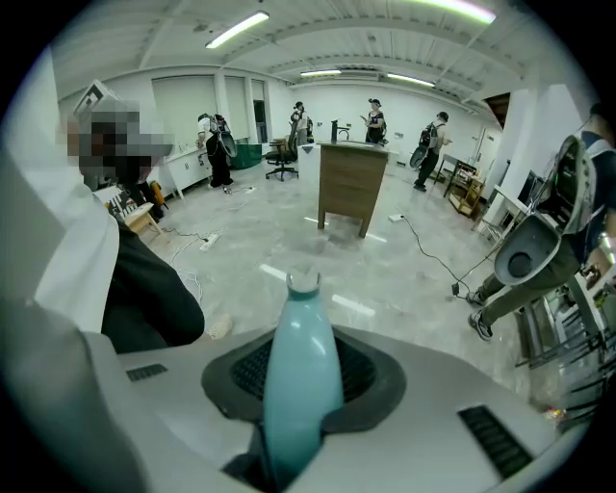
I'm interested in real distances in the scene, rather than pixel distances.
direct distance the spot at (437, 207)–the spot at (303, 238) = 92.4 in
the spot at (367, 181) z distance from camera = 37.4 in
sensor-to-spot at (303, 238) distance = 51.2 in
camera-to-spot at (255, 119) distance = 133.1 in
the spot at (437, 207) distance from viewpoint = 74.3 in
